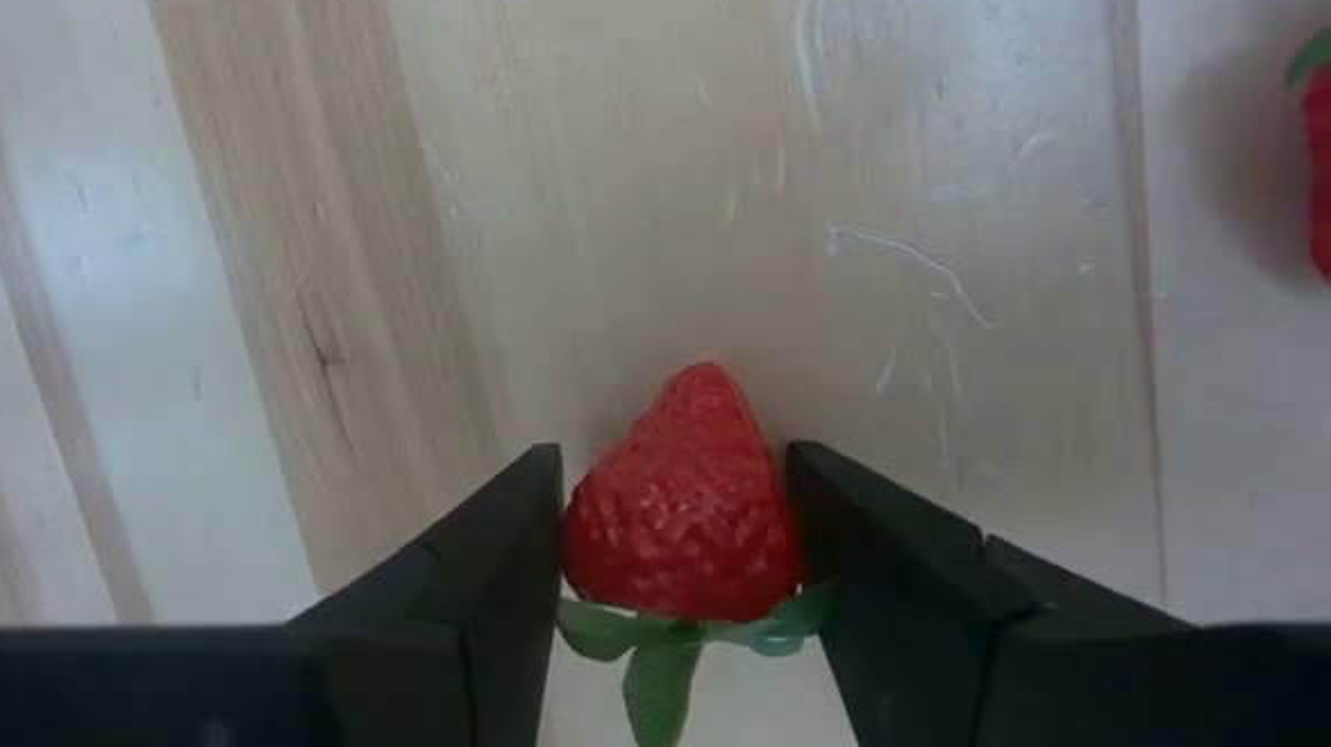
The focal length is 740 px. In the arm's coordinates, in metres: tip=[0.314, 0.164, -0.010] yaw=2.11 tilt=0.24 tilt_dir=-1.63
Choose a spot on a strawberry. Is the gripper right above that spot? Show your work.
Strawberry: at (677, 496)
Where the gripper would land: (677, 467)
Offset right in the picture ≈ 0.002 m
Offset up in the picture ≈ 0.006 m, ignoring height (the point only appears below the landing spot because of the viewpoint)
Picture right, in the arm's axes = (cos(yaw), sin(yaw)) = (cos(2.11), sin(2.11)) = (-0.513, 0.858)
Picture up, in the arm's axes = (-sin(yaw), cos(yaw)) = (-0.858, -0.513)
Move = offset right × picture right + offset up × picture up = 0.002 × (-0.513, 0.858) + 0.006 × (-0.858, -0.513) = (-0.006, -0.001) m
Target = tip + move = (0.314, 0.164) + (-0.006, -0.001) = (0.308, 0.163) m
Distance to move = √((-0.006)² + (-0.001)²) = 0.006 m
Lined up (within 0.02 m)? 0.006 < 0.02, so yes
